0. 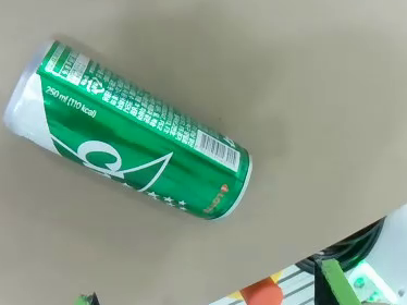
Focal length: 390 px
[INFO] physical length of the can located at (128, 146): 0.12 m.
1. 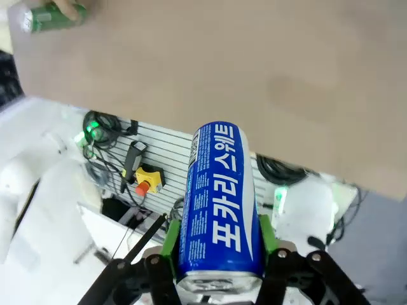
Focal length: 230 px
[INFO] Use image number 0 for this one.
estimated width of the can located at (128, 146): 0.04 m.
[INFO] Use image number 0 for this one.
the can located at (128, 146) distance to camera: 0.18 m.
